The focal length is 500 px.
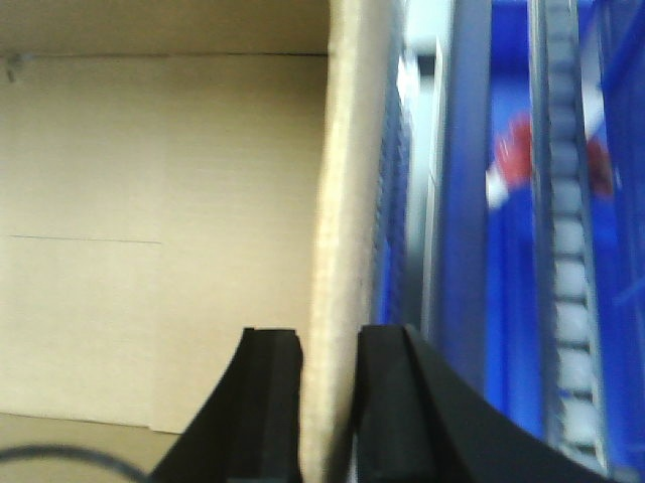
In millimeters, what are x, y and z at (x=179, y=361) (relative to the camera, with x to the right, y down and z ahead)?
(-93, 90, 325)

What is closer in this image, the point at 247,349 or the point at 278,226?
the point at 247,349

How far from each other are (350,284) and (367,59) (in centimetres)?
4.8

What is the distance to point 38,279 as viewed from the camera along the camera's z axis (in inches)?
13.76

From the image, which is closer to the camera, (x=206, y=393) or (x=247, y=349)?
(x=247, y=349)

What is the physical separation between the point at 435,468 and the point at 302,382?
2.7cm

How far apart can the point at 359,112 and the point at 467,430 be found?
0.201 ft

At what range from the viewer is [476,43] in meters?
0.47

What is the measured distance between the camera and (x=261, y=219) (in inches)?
12.70

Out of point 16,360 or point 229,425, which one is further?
point 16,360

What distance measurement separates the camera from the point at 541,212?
1.407ft

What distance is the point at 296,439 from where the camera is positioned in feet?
0.26

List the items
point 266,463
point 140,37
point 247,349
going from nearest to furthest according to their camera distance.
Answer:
point 266,463
point 247,349
point 140,37

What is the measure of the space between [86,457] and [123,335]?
0.08m

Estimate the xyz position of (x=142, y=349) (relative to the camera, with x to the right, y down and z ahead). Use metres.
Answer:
(-0.119, 0.083, 0.331)

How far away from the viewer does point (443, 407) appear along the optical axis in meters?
0.08

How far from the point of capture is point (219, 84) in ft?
1.09

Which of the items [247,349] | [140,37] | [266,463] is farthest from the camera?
[140,37]

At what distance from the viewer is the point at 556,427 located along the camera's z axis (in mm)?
361

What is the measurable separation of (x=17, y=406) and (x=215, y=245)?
0.18 metres

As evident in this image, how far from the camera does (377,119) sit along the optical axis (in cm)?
13.5

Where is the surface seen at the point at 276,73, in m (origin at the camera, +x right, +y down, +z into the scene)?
(-0.030, -0.098, 0.325)
